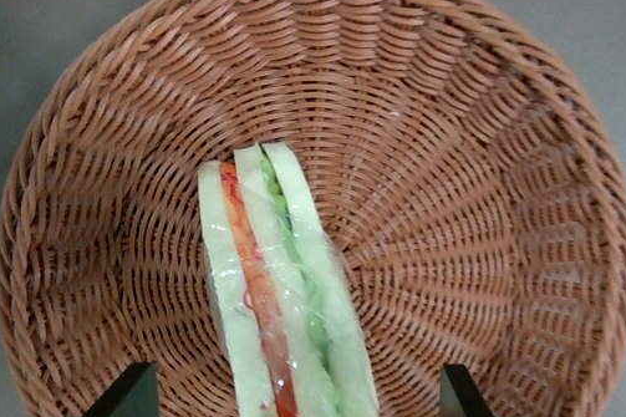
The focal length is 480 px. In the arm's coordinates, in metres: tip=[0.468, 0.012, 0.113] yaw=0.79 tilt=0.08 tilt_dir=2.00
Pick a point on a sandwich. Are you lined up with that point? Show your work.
Sandwich: pixel (280, 301)
Spot straight below the gripper: (303, 364)
Gap right in the image ≈ -0.009 m
Gap up in the image ≈ 0.018 m
Image right, in the arm's axes = (cos(yaw), sin(yaw)) = (cos(0.79), sin(0.79)) = (0.704, 0.710)
Image up, in the arm's axes = (-sin(yaw), cos(yaw)) = (-0.710, 0.704)
Move = gap right × image right + gap up × image up = -0.009 × (0.704, 0.710) + 0.018 × (-0.710, 0.704) = (-0.019, 0.006) m
Target = tip + move = (0.468, 0.012) + (-0.019, 0.006) = (0.449, 0.018) m
Distance to move = √((-0.019)² + 0.006²) = 0.01992 m
Lined up (within 0.02 m)? 0.01992 < 0.02, so yes
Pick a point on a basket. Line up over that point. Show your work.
Basket: pixel (452, 146)
Spot straight below the gripper: (303, 364)
Gap right in the image ≈ 0.077 m
Gap up in the image ≈ 0.080 m
Image right, in the arm's axes = (cos(yaw), sin(yaw)) = (cos(0.79), sin(0.79)) = (0.704, 0.710)
Image up, in the arm's axes = (-sin(yaw), cos(yaw)) = (-0.710, 0.704)
Move = gap right × image right + gap up × image up = 0.077 × (0.704, 0.710) + 0.080 × (-0.710, 0.704) = (-0.003, 0.111) m
Target = tip + move = (0.468, 0.012) + (-0.003, 0.111) = (0.465, 0.123) m
Distance to move = √((-0.003)² + 0.111²) = 0.111 m
Already lined up (within 0.02 m)? 0.111 ≥ 0.02, so no
